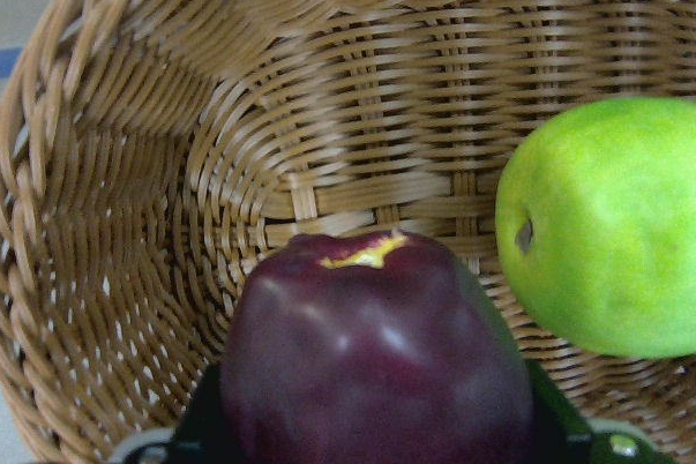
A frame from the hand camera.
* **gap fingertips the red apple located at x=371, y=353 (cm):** 4.6
